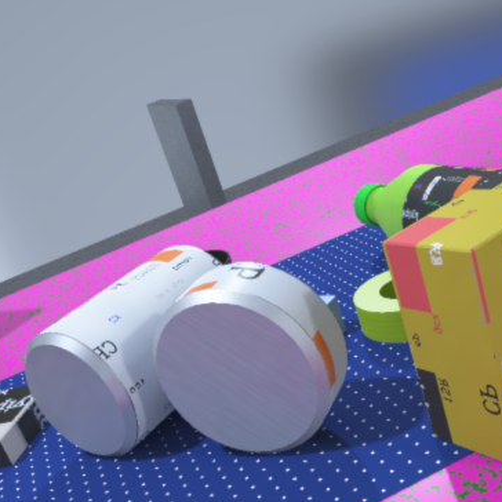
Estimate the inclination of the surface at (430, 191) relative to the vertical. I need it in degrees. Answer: 54
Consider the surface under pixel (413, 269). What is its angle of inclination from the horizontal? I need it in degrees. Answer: 90
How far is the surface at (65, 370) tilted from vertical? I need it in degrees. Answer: 0
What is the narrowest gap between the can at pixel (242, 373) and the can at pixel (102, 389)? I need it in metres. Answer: 0.01
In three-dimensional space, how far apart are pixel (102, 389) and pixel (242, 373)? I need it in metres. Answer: 0.08
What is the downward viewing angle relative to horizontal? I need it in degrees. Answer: 17
